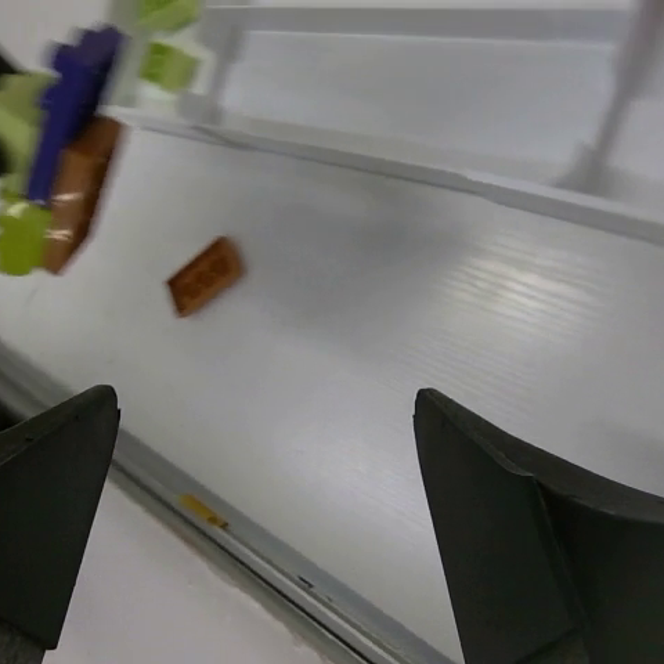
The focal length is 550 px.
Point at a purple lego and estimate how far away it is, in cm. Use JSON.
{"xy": [83, 65], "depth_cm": 17.0}
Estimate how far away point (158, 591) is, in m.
0.413
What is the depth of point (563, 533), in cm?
6.8
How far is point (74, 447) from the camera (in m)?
0.120
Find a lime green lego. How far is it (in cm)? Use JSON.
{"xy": [169, 68], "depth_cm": 40.5}
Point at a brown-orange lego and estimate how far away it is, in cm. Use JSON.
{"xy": [215, 269], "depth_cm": 38.8}
